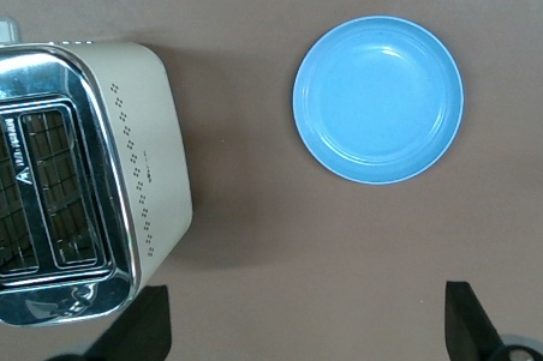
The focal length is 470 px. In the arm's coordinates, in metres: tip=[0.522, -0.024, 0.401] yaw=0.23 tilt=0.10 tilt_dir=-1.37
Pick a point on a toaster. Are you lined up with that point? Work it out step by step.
Toaster: pixel (73, 202)
Going straight down, the gripper lands at: (332, 108)
Offset right in the picture ~ -0.232 m
Offset up in the picture ~ -0.055 m
Picture right, in the arm's axes = (cos(yaw), sin(yaw)) = (cos(0.23), sin(0.23)) = (0.974, 0.228)
Picture up, in the arm's axes = (-sin(yaw), cos(yaw)) = (-0.228, 0.974)
Move = offset right * picture right + offset up * picture up = -0.232 * (0.974, 0.228) + (-0.055) * (-0.228, 0.974) = (-0.213, -0.106) m
New position = tip + move = (0.522, -0.024) + (-0.213, -0.106) = (0.309, -0.130) m
Distance to move = sqrt((-0.213)**2 + (-0.106)**2) = 0.238 m
Lined up (within 0.02 m)? 0.238 >= 0.02, so no
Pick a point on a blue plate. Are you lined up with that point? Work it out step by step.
Blue plate: pixel (377, 88)
Going straight down, the gripper lands at: (332, 108)
Offset right in the picture ~ 0.054 m
Offset up in the picture ~ 0.023 m
Picture right, in the arm's axes = (cos(yaw), sin(yaw)) = (cos(0.23), sin(0.23)) = (0.974, 0.228)
Picture up, in the arm's axes = (-sin(yaw), cos(yaw)) = (-0.228, 0.974)
Move = offset right * picture right + offset up * picture up = 0.054 * (0.974, 0.228) + 0.023 * (-0.228, 0.974) = (0.047, 0.035) m
New position = tip + move = (0.522, -0.024) + (0.047, 0.035) = (0.569, 0.011) m
Distance to move = sqrt(0.047**2 + 0.035**2) = 0.059 m
Lined up (within 0.02 m)? 0.059 >= 0.02, so no
